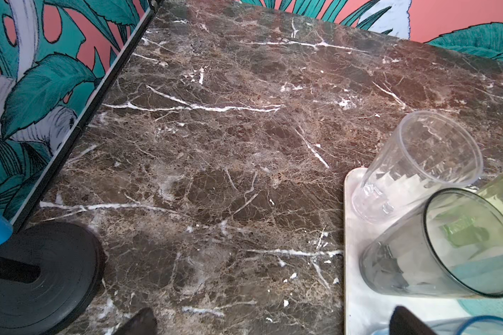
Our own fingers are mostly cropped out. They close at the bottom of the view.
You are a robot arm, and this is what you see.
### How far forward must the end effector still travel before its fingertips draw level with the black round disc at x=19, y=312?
Looks like 0.093 m.

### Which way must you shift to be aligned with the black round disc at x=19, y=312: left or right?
Should be left.

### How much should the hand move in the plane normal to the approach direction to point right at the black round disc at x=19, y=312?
It's 0.247 m to the left and 0.122 m down in the gripper's frame.

